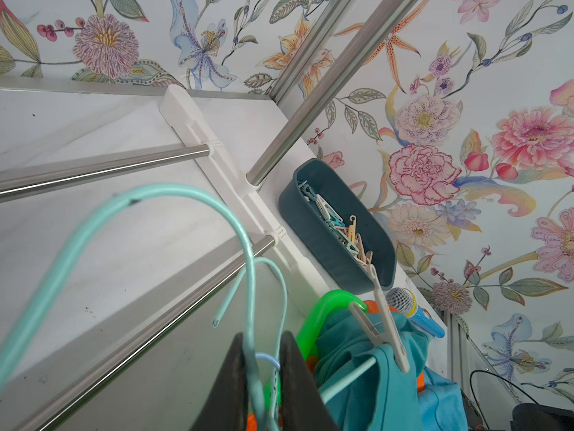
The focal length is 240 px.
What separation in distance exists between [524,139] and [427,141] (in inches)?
6.36

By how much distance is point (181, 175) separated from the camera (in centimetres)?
33.1

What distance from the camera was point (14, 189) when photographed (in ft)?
0.573

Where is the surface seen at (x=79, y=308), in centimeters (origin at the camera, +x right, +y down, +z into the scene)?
(-17.8, 7.4, 19.2)

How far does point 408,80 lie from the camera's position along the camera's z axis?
0.577m

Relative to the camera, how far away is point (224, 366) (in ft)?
0.248

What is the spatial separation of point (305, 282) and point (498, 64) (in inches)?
21.74

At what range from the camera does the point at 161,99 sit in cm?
38.5

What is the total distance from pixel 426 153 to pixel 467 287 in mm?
328

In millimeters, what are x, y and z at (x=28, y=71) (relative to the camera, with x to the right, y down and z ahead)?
(-331, -173, 275)

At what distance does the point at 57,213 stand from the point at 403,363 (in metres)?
0.328

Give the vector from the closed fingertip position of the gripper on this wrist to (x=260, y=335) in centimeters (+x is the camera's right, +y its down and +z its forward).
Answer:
(-2.4, 8.6, 19.5)

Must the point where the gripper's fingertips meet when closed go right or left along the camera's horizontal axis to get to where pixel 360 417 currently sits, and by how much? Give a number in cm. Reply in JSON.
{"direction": "right", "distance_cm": 6.0}

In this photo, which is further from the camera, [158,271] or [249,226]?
[249,226]

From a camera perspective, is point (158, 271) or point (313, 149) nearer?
point (158, 271)

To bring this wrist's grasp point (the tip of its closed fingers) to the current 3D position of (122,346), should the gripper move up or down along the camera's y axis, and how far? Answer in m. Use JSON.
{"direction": "down", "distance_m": 0.057}

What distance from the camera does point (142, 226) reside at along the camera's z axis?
0.260 meters

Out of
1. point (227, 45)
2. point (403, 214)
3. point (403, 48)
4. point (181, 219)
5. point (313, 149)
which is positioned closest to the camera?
point (181, 219)

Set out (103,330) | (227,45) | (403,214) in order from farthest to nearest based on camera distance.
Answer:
1. (403,214)
2. (227,45)
3. (103,330)

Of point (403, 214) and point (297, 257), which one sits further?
point (403, 214)

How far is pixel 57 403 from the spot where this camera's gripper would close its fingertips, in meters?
0.154

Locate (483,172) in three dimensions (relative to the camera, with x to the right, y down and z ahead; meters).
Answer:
(0.423, -0.089, 0.565)

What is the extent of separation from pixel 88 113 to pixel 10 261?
194mm

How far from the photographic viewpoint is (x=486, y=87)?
1.711 ft

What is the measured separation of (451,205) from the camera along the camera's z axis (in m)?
0.613

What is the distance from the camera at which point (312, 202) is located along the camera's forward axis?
0.519m

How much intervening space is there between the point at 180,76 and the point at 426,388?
58.5 centimetres
